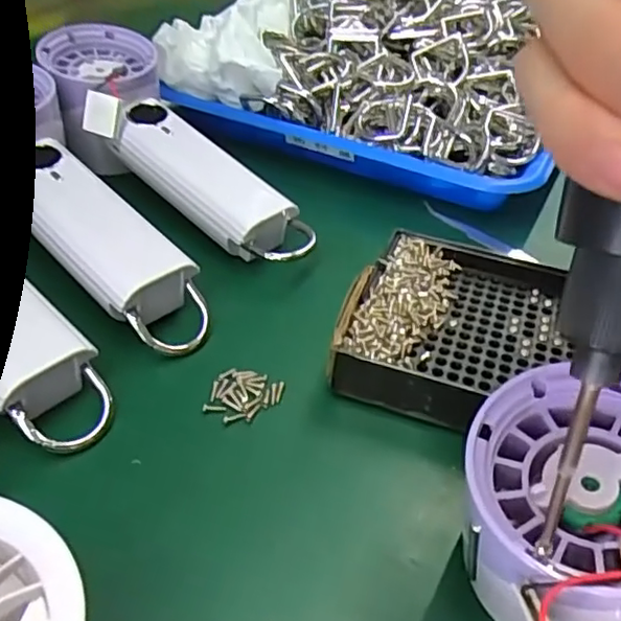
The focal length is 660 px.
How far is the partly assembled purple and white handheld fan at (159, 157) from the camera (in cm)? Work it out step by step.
Opposite edges: (64, 26), (274, 261)
Real span ≈ 16.3 cm
Span in pixels = sqrt((274 - 64)^2 + (261 - 26)^2) = 315 px
Depth = focal length * real span / span in pixels = 660 * 16.3 / 315 = 34.2 cm
